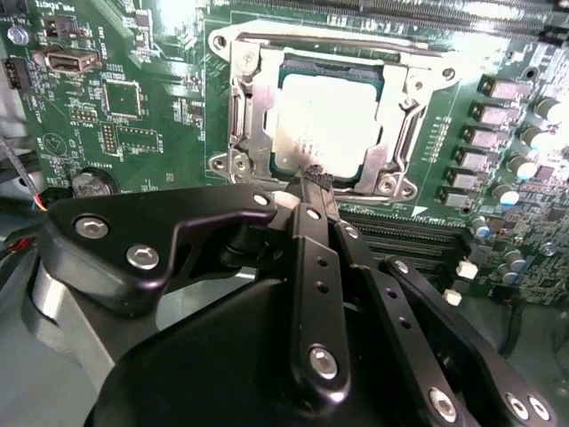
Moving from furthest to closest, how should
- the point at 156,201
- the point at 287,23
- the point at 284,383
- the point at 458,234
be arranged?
the point at 458,234 → the point at 287,23 → the point at 156,201 → the point at 284,383

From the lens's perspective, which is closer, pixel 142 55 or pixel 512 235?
pixel 142 55

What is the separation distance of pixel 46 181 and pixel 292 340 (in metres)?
0.187

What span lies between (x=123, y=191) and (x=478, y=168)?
177 mm

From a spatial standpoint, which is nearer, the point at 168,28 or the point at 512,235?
the point at 168,28

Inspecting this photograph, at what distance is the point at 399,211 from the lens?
0.180 meters

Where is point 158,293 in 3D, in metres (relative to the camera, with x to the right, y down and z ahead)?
(-0.025, 0.016, 0.071)

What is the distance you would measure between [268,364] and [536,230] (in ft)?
0.576

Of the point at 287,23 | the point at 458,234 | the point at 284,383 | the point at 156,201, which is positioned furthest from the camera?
the point at 458,234

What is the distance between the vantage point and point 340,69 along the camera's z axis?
0.141m

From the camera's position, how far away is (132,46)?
0.485 feet

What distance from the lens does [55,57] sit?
0.140m

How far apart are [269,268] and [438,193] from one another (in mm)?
107

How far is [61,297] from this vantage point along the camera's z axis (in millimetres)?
71

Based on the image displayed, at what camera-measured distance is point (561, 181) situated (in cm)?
16.3

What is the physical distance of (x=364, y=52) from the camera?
14.0 cm

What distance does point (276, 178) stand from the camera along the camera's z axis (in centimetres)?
16.9

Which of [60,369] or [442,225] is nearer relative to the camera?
[60,369]

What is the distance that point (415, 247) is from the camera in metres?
0.189

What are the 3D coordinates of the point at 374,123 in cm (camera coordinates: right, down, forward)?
(3.9, -3.8, 15.0)

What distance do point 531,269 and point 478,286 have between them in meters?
0.028

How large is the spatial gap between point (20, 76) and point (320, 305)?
0.550ft

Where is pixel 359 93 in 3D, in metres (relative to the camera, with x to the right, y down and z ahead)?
(0.031, -0.048, 0.143)
